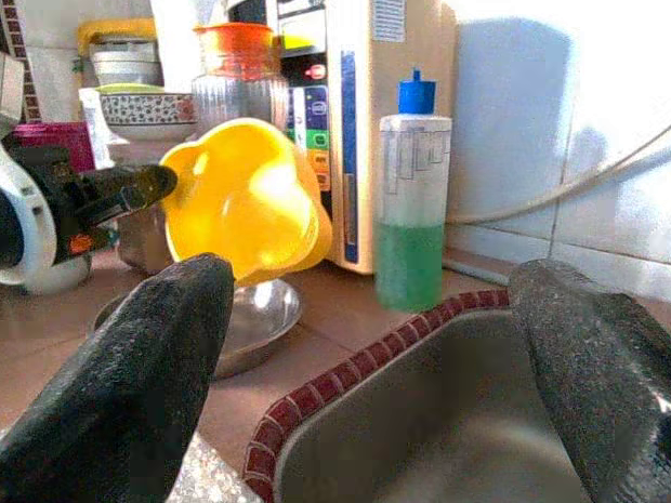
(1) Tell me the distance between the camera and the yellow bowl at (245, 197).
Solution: Maybe 12.9in.
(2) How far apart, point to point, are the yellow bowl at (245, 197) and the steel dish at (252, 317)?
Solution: Somewhere around 4.5in.
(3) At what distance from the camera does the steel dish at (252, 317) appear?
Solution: Somewhere near 15.2in.
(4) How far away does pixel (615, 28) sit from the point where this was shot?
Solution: Roughly 15.5in.
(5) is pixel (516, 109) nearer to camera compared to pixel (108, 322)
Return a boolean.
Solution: false
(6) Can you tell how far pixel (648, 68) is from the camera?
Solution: Somewhere near 15.1in.
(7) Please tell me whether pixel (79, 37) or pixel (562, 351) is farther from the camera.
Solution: pixel (79, 37)
